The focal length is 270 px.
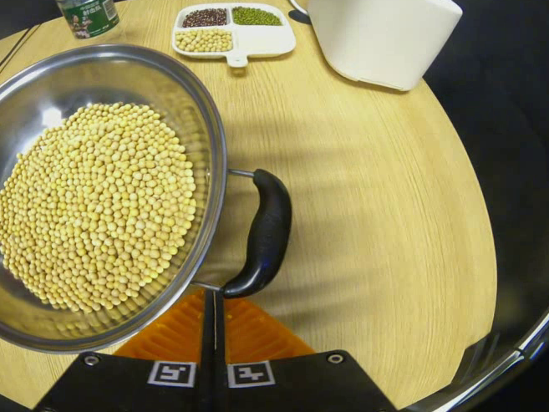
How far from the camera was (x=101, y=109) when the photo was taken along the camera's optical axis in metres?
0.20

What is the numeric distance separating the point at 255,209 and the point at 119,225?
105mm

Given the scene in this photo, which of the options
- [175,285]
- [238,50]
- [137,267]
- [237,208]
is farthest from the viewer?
[238,50]

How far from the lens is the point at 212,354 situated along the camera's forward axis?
0.281 feet

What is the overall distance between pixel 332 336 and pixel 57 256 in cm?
22.3

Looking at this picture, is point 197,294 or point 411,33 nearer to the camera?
point 197,294

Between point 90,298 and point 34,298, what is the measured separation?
57 millimetres

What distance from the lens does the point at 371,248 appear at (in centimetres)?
20.6

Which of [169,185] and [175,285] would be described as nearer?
[175,285]

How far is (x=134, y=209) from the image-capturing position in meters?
0.18

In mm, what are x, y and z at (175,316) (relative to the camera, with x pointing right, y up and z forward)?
(-42, -59, 108)

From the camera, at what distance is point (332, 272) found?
19.5 centimetres

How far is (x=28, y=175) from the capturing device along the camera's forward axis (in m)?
0.17

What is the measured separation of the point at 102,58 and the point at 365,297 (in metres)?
0.32

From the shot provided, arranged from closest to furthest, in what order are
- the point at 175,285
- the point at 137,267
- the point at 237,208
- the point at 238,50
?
the point at 175,285
the point at 137,267
the point at 237,208
the point at 238,50

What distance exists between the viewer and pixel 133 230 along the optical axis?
17.6 cm

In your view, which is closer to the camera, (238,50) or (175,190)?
(175,190)

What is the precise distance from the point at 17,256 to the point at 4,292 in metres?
0.04

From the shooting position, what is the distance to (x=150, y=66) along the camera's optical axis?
17.1cm

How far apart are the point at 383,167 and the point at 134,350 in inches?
9.55

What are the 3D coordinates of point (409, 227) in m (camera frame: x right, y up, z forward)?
(0.121, -0.025, 0.218)

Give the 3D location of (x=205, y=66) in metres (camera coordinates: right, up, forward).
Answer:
(-0.072, 0.178, 0.255)

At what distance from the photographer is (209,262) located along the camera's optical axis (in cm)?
18.6
